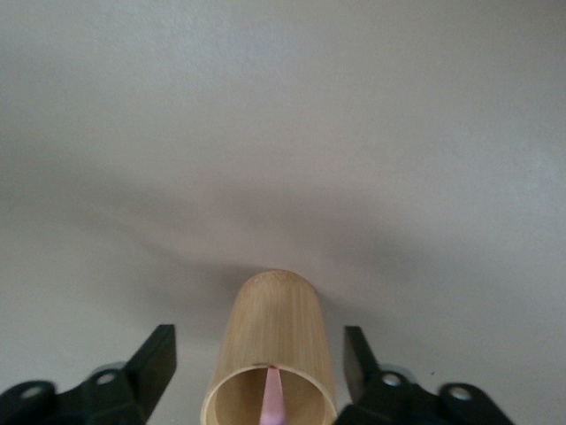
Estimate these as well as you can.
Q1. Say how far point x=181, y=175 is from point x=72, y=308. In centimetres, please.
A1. about 16.7 centimetres

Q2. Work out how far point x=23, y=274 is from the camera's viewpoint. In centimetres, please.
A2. about 30.5 centimetres

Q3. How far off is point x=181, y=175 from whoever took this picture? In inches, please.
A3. about 11.1 inches

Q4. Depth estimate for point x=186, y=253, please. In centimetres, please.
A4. about 30.0 centimetres

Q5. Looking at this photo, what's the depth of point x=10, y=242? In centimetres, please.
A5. about 29.7 centimetres

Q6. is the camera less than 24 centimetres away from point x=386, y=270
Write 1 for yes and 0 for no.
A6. 0

